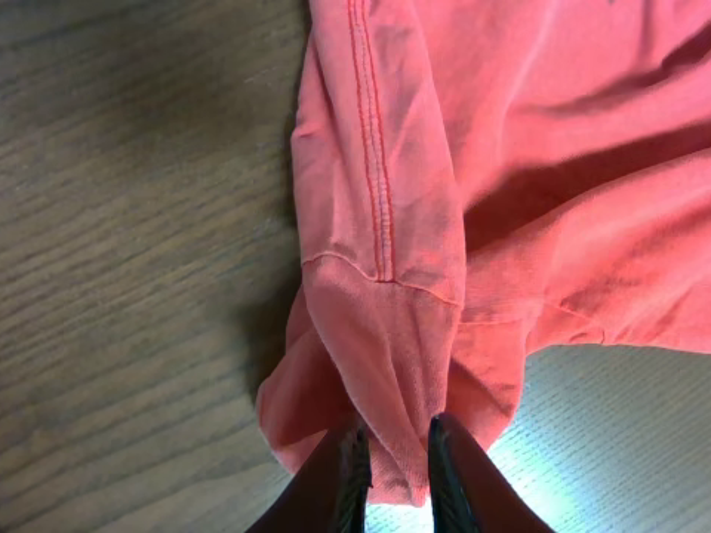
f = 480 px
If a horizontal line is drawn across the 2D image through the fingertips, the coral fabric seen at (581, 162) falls above it.
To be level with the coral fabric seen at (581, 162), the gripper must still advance 16cm.
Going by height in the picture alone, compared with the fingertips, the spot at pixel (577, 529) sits lower.
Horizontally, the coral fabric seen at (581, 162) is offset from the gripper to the right.
